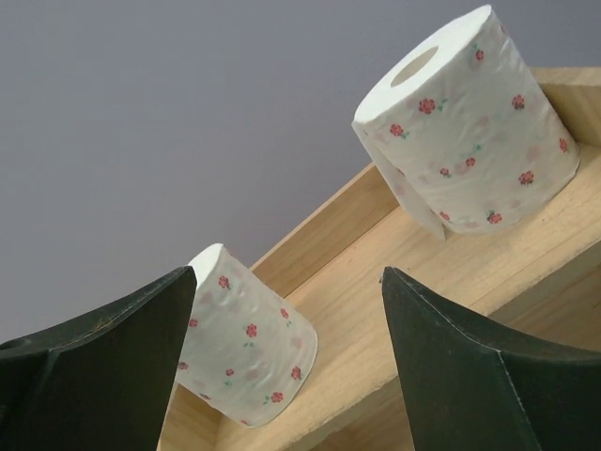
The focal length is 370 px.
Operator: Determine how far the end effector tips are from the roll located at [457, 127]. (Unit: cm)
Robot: 14.5 cm
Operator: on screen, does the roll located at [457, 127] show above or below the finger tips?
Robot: above
